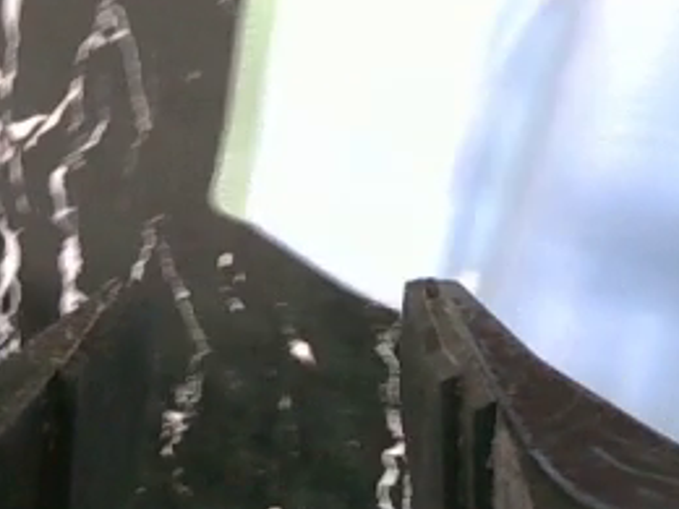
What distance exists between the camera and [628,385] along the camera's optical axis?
0.722 feet

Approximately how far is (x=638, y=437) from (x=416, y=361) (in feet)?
0.113

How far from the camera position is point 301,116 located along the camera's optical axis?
25.7 centimetres

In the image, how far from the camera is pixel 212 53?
279 millimetres

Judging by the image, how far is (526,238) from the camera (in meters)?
0.226

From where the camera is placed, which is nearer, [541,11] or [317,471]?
[541,11]

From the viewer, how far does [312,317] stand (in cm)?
27.8

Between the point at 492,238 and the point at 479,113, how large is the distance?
28mm

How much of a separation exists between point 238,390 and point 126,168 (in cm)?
7.5

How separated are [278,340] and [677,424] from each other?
0.373 feet

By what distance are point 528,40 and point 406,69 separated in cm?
3.1

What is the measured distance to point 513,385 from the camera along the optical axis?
0.330 ft

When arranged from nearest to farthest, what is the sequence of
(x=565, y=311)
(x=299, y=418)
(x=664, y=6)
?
(x=664, y=6) < (x=565, y=311) < (x=299, y=418)

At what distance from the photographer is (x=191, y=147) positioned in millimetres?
291

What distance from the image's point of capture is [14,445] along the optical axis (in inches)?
3.33

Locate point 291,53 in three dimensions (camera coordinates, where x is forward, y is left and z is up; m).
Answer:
(0.256, 0.012, 0.051)

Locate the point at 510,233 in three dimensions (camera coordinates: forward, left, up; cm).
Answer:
(22.8, -3.8, 0.5)

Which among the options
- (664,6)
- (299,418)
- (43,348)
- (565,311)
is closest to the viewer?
(43,348)

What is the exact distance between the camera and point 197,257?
0.985 ft

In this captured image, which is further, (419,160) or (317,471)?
(317,471)

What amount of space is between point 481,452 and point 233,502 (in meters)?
0.239

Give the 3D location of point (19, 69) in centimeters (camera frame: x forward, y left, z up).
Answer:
(33.2, 10.5, 6.1)

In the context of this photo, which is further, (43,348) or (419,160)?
(419,160)
